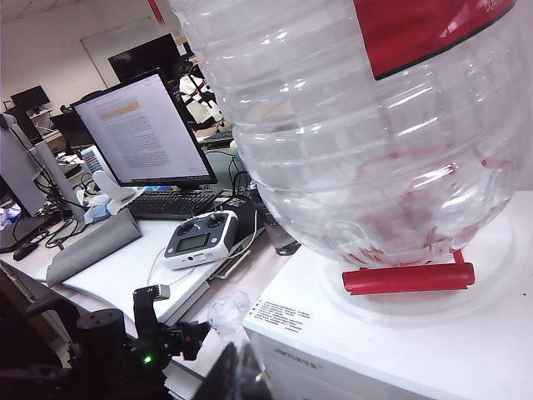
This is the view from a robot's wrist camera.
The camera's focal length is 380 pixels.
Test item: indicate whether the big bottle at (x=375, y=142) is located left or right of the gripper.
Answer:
right
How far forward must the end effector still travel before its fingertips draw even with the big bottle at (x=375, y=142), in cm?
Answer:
16.9
